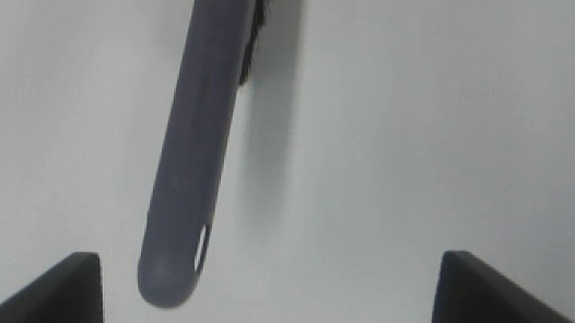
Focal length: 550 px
Relative to the end effector, the brush handle at x=185, y=192 falls on the left.
Along the gripper's pointing direction, the brush handle at x=185, y=192 lies ahead of the fingertips by 114 mm.
